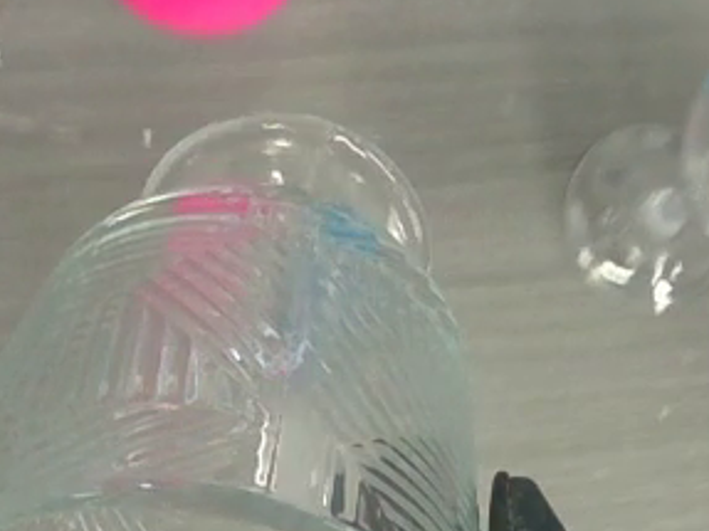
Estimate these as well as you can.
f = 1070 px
Operator: Which is closer: pixel (690, 529), pixel (179, 468)?
Robot: pixel (179, 468)
Operator: How far is pixel (3, 519) from where the picture was taken? Answer in cm. Number only.
Robot: 10.4
Operator: Depth estimate for pixel (537, 295), please. Answer in cm. Number only.
Robot: 38.7
Operator: How far is pixel (473, 243) from where the picture was taken? Answer in cm. Number only.
Robot: 38.7
Operator: Pixel (492, 80): less than 60 cm from camera?
Robot: yes
Operator: Pixel (30, 243) — depth? Answer in cm. Number only.
Robot: 37.3
Operator: Can you estimate how far pixel (30, 243) is from pixel (690, 529)? Answer in cm. Number only.
Robot: 25.6
